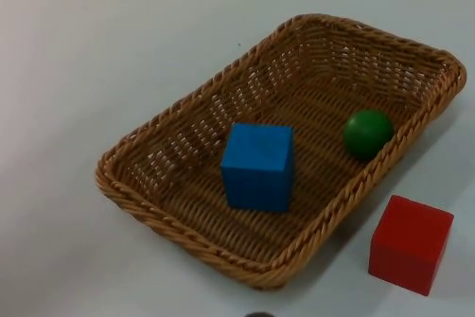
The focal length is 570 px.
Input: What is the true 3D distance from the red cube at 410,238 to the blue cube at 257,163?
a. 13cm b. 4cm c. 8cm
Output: a.
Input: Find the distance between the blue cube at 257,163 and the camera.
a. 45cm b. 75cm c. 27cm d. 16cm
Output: a.
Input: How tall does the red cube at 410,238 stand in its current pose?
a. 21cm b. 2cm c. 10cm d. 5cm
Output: d.
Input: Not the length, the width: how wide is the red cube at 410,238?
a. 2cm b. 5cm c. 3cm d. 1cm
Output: b.
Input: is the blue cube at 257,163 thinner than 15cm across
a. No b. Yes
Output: b.
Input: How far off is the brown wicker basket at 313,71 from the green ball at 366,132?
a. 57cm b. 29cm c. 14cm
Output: c.
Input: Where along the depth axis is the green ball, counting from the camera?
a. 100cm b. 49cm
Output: b.
